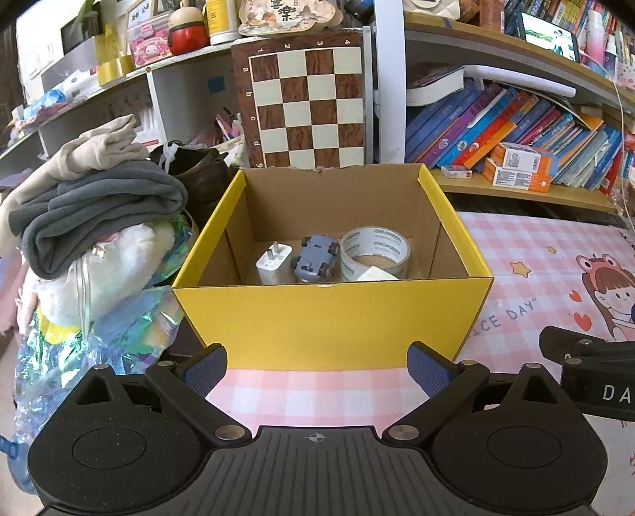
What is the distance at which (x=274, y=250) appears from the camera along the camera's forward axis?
0.332 meters

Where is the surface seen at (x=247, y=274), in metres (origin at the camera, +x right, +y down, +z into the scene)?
(-0.091, -0.001, 0.375)

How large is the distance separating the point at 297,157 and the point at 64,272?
301 millimetres

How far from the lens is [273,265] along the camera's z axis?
1.031ft

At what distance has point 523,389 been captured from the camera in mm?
67

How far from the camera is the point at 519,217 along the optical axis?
1.529 ft

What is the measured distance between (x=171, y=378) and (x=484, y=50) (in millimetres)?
660

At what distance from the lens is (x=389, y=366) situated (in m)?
0.264

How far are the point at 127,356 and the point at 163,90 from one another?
505mm

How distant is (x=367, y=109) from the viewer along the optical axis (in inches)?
17.67

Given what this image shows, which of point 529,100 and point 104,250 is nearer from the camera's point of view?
point 104,250

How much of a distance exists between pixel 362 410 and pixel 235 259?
0.215m

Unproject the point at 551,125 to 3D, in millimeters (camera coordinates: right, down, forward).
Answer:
(481, -308, 409)

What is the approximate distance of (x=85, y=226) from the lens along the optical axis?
233 millimetres

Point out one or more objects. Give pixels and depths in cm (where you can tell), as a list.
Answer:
- chessboard [306, 107]: 30.5 cm
- grey-blue toy car [316, 259]: 33.2 cm
- white plug adapter [274, 263]: 31.6 cm
- yellow cardboard box [330, 322]: 21.9 cm
- shiny plastic bag [95, 337]: 25.4 cm
- small white block [377, 275]

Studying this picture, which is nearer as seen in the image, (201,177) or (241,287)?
(241,287)

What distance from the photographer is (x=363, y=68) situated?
0.912 feet
